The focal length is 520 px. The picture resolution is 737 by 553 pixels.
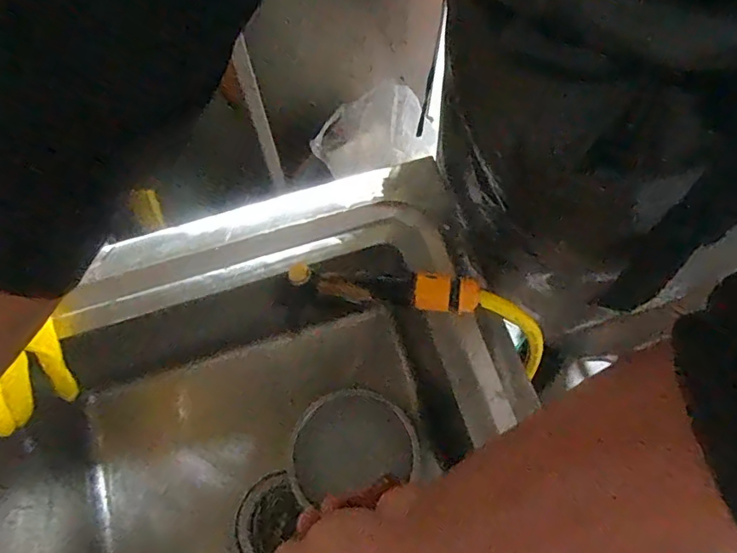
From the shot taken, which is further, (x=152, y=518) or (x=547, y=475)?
(x=152, y=518)

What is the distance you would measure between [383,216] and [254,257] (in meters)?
0.135

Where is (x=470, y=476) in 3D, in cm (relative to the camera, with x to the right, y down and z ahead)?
(6.1, 11.9, 31.0)

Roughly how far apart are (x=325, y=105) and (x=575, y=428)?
2.912 feet

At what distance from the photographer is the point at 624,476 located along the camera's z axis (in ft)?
0.862

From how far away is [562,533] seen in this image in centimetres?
26.7

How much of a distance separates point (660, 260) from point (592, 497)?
16.1cm

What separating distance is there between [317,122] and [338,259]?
0.613m

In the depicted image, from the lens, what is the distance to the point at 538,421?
0.307 meters

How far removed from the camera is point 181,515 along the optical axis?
633 mm

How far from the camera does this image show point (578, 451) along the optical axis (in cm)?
28.4

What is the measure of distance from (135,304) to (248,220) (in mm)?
133

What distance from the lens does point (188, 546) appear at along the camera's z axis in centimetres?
62.2

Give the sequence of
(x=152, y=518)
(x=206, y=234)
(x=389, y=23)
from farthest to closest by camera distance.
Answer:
1. (x=389, y=23)
2. (x=152, y=518)
3. (x=206, y=234)

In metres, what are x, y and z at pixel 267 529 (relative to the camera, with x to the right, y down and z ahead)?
(-0.120, 0.302, 0.621)

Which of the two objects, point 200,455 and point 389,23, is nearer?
point 200,455

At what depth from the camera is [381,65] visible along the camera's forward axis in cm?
102.6

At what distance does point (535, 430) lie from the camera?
0.306 meters

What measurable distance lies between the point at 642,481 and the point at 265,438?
0.512 meters

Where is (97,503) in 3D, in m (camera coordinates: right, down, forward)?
(-0.315, 0.264, 0.607)

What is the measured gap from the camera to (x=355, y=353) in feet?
2.326

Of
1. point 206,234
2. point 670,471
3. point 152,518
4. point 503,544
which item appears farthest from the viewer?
point 152,518

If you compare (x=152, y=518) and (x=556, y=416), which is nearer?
(x=556, y=416)
